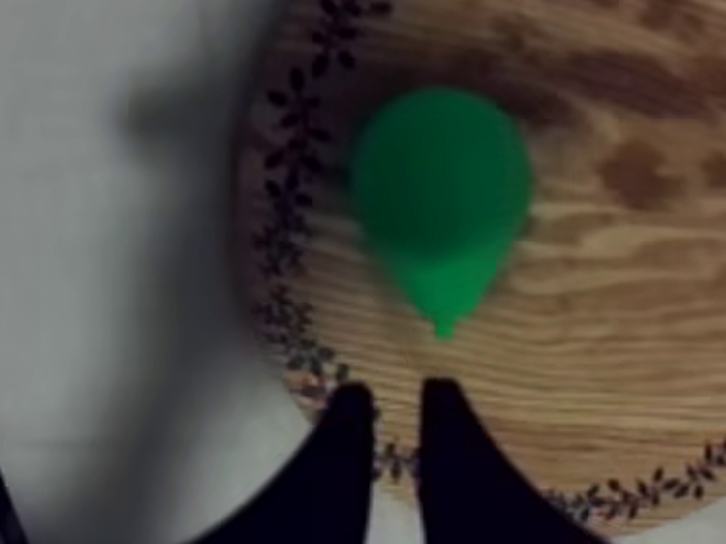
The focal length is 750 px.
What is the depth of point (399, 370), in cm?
29.6
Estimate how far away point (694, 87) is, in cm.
28.8
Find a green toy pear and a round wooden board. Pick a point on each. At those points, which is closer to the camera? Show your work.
Green toy pear: at (441, 190), depth ≈ 23.5 cm
Round wooden board: at (682, 257), depth ≈ 30.5 cm
Depths: 23.5 < 30.5
Closer to the camera: green toy pear
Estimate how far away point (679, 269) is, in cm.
30.6
